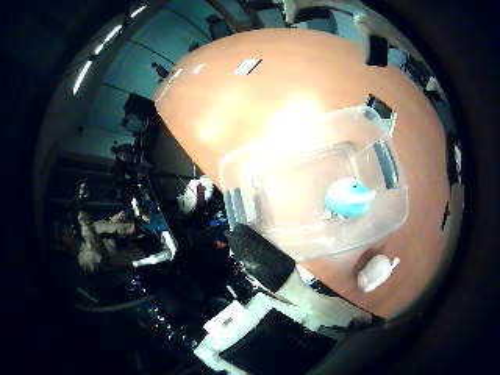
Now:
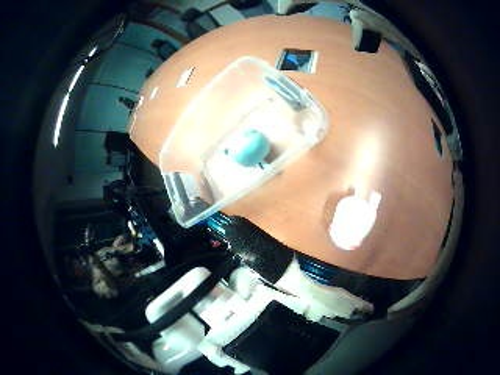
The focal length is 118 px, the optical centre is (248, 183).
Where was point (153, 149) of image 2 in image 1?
[187, 132]
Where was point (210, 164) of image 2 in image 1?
[268, 185]
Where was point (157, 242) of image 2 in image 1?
[167, 238]
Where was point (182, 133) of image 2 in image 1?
[263, 148]
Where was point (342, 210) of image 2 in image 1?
[375, 265]
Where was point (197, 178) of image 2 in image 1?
[253, 197]
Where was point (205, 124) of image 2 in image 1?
[290, 146]
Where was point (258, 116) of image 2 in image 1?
[339, 159]
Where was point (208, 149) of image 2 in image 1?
[272, 167]
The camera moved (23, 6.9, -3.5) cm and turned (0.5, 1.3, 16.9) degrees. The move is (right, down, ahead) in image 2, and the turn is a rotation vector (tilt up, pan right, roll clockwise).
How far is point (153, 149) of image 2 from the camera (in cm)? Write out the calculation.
Same point in image 1: (187, 132)
Lens distortion: too large to triangulate
Depth ≈ 79.2 cm
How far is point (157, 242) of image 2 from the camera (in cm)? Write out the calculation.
Same point in image 1: (167, 238)
Lens distortion: too large to triangulate
Depth ≈ 63.5 cm
